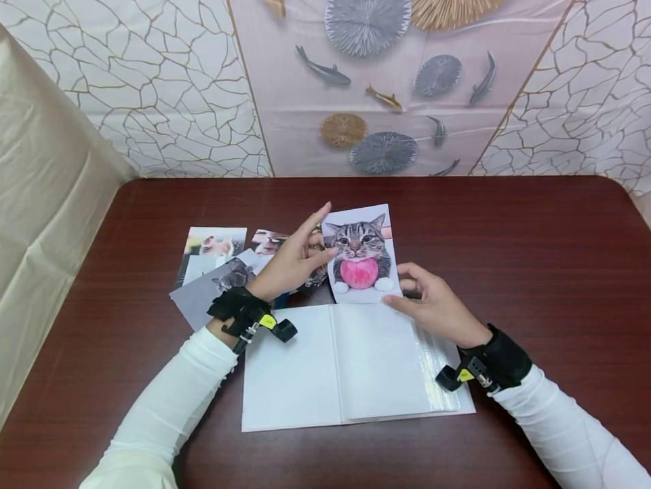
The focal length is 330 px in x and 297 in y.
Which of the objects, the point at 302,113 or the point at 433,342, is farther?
the point at 302,113

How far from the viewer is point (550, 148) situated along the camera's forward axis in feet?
1.88

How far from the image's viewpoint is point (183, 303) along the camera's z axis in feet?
1.71

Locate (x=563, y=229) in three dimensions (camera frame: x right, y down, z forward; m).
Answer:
(0.431, -0.031, 0.586)

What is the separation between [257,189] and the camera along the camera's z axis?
0.66 metres

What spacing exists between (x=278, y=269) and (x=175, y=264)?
0.22 metres

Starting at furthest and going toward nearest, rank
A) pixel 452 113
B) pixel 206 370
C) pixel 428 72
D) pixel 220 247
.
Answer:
pixel 220 247 → pixel 452 113 → pixel 428 72 → pixel 206 370

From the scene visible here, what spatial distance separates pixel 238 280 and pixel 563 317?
20.11 inches

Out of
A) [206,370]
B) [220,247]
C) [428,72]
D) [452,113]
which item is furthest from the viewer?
[220,247]

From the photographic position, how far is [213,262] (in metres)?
0.57

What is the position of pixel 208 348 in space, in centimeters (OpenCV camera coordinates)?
(-14.3, 14.1, 40.4)

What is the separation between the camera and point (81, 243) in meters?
0.58

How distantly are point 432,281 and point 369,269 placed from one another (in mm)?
91

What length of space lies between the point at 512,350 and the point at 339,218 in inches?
11.16

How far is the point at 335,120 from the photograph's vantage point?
20.78 inches

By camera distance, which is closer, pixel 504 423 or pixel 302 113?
pixel 504 423

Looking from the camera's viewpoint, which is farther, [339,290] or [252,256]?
[252,256]

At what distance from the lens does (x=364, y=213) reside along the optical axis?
0.47 m

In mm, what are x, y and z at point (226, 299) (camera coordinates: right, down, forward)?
(-127, 78, 423)

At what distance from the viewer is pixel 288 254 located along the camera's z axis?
455 millimetres

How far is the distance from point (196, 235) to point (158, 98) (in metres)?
0.25

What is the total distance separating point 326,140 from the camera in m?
0.57

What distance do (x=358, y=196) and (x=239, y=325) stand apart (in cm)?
36.4
